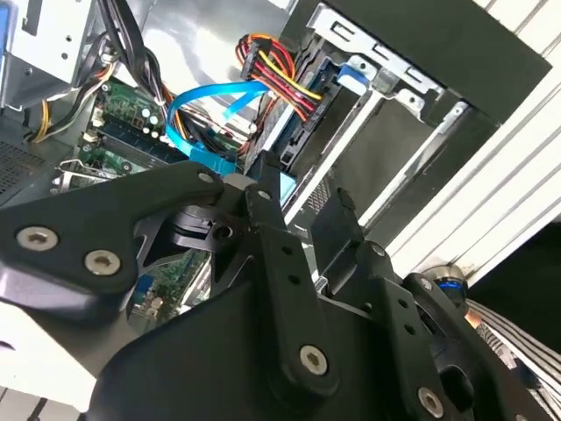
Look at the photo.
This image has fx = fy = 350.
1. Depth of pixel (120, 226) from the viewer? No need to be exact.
7 cm
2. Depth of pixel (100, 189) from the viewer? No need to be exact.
8 cm
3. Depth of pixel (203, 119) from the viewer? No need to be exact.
31 cm
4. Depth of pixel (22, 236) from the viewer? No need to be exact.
6 cm
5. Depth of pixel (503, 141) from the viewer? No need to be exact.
38 cm
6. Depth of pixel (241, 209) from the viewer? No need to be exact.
11 cm
